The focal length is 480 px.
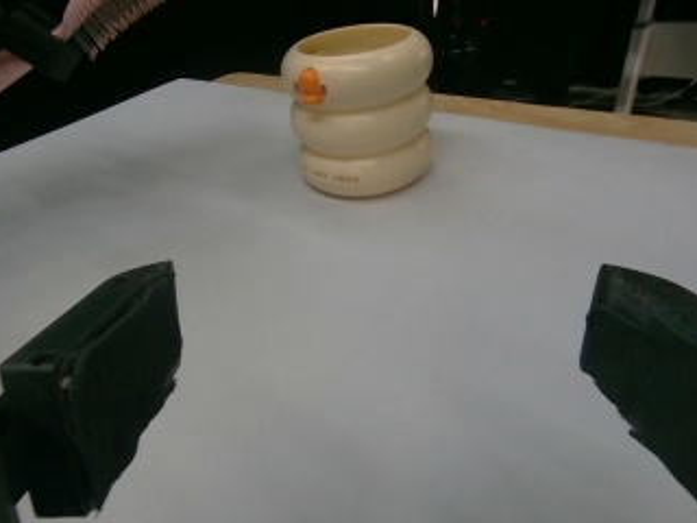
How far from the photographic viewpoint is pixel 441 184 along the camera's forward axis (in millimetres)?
346

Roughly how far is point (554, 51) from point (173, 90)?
1.431 meters

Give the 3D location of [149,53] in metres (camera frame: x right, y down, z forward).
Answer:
(-0.528, -0.551, 1.229)

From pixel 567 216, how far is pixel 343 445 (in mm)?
200

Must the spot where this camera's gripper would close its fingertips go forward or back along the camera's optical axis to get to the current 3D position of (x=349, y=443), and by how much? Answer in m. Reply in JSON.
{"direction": "forward", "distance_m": 0.079}

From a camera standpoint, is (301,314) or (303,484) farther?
(301,314)

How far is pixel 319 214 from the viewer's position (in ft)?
1.089

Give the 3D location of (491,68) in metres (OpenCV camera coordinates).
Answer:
(0.562, -0.762, 1.883)

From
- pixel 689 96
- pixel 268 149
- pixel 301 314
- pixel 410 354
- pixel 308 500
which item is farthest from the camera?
pixel 689 96

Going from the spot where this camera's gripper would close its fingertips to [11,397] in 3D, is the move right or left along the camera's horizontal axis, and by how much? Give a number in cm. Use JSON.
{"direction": "left", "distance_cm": 4.8}

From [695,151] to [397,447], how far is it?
1.023ft

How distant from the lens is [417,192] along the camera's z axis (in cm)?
33.9

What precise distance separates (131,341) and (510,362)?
0.181 metres

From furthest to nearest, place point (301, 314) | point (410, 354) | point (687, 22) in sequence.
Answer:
point (687, 22), point (301, 314), point (410, 354)

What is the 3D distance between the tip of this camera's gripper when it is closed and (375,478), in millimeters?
101

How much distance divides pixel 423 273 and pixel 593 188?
14.0 cm

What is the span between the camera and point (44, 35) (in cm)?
28.0

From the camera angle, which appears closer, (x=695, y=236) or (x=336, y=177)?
(x=695, y=236)

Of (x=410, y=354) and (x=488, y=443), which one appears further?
(x=410, y=354)

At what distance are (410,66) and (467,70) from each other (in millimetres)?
1674

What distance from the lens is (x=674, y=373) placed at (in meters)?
0.071

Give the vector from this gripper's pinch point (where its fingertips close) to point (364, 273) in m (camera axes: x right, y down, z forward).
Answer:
(0.004, 0.001, 0.163)

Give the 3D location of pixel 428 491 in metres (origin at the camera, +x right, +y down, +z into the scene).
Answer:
(0.029, 0.084, 0.173)

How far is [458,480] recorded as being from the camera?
17.5 centimetres

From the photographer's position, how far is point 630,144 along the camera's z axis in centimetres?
36.0

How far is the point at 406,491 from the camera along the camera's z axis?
174 millimetres

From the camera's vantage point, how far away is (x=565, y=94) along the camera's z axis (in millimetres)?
1656
